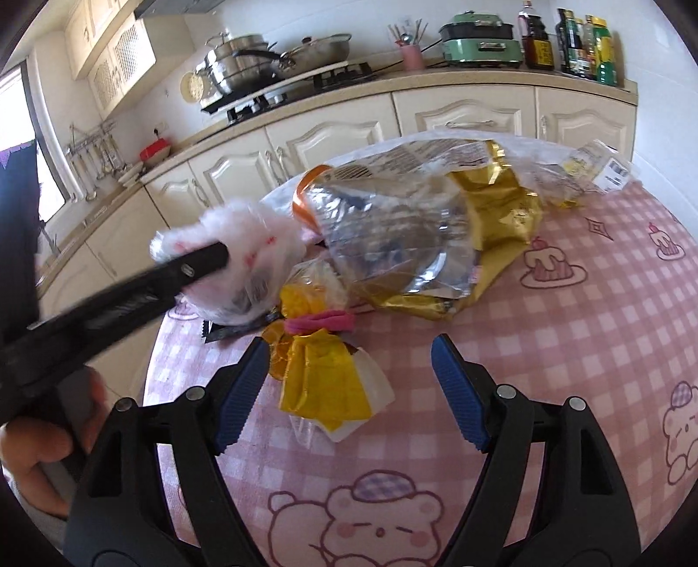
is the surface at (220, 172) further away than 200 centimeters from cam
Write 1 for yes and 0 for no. 0
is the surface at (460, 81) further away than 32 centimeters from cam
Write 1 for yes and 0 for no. 1
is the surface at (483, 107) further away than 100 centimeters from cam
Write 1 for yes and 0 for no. 0
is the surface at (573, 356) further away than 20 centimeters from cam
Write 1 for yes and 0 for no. 0
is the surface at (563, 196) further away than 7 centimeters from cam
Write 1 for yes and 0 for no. 1
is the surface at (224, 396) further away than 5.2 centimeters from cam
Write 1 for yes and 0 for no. 1
